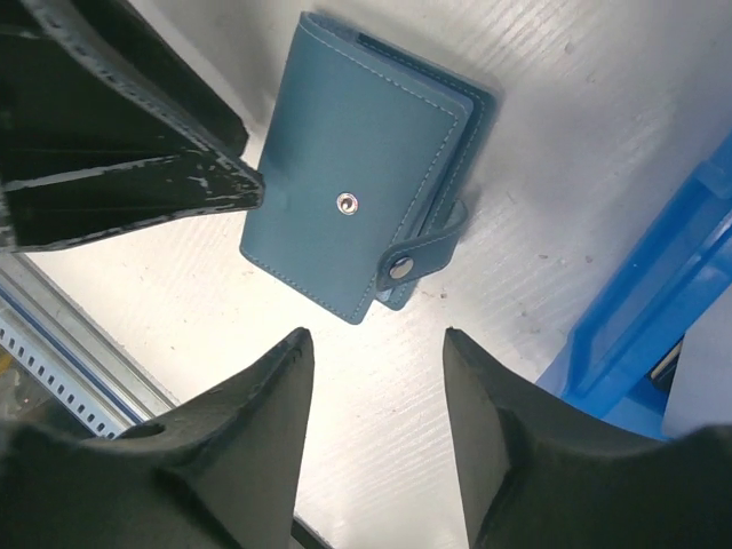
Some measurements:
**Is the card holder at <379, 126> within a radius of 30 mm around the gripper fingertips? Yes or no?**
No.

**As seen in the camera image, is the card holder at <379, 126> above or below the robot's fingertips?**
Above.

